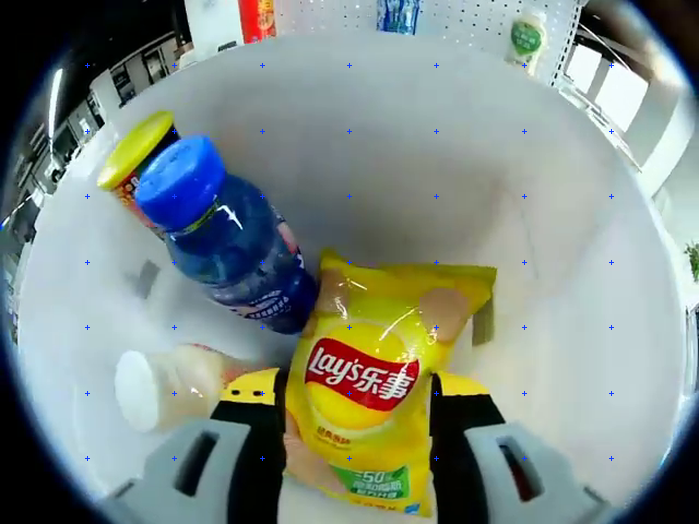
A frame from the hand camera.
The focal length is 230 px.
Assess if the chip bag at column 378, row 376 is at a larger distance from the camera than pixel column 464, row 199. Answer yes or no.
No
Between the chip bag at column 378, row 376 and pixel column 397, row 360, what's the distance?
They're about 0.5 inches apart.
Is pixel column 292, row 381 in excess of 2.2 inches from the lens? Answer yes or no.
Yes
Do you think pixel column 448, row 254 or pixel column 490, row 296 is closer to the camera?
Looks like pixel column 490, row 296.
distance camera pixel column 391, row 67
Looks like 3.6 inches.
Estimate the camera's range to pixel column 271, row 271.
Its depth is about 4.5 inches.
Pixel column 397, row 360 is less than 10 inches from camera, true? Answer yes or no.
Yes
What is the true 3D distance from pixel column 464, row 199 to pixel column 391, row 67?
Roughly 3.8 inches in a straight line.
